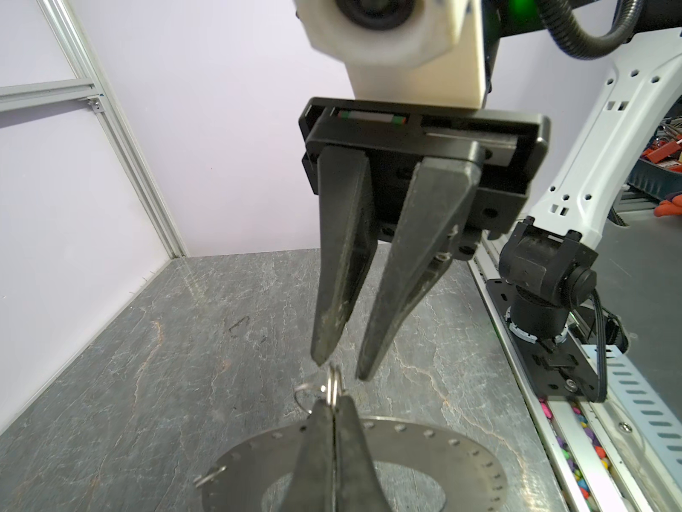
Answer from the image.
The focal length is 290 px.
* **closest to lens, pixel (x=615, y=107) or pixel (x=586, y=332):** pixel (x=615, y=107)
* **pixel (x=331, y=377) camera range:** 9.9 cm
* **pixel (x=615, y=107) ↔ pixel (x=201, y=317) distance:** 63.8 cm
